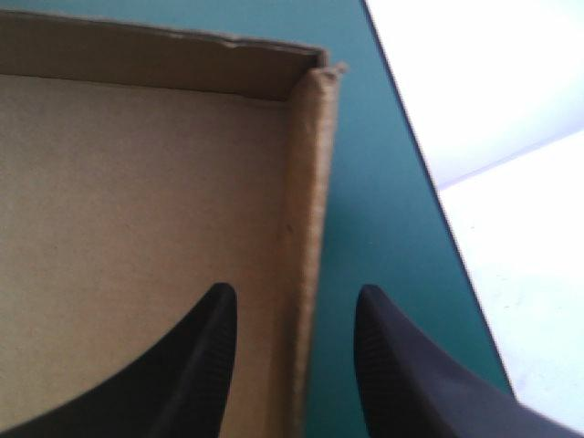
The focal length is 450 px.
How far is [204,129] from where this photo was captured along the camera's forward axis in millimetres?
197

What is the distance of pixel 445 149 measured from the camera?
21.8 cm

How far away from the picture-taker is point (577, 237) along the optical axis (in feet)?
0.737

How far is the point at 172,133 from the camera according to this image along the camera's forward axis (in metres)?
0.196

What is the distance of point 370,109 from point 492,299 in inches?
4.42

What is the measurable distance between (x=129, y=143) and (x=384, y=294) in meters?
0.133

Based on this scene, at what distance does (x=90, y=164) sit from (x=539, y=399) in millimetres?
244

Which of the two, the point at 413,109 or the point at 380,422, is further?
the point at 413,109

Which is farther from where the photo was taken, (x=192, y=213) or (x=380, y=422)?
(x=192, y=213)

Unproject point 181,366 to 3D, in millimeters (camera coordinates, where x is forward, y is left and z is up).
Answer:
(79, 19, -29)

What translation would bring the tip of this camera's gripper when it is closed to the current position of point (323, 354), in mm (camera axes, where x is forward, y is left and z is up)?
(94, -14, -43)

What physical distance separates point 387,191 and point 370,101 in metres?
0.042

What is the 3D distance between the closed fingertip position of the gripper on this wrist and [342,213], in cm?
9.4

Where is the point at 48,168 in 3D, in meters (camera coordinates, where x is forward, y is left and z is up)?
(0.194, 0.103, 0.013)

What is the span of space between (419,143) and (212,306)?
0.480 feet

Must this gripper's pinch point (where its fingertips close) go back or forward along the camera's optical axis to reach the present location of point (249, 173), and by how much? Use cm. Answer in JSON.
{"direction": "forward", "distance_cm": 7.8}

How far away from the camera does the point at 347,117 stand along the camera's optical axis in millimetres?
206

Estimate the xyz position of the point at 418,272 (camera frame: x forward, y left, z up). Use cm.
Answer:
(21.5, -6.1, -3.5)

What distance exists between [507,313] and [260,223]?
132 mm

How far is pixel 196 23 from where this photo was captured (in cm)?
19.8

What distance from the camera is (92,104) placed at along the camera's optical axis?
19.3cm

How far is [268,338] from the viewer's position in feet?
0.680

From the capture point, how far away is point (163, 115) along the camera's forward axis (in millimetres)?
195

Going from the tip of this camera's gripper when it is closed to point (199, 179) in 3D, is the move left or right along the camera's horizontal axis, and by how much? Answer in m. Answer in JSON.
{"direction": "left", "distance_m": 0.042}

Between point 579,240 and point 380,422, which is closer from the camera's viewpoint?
point 380,422
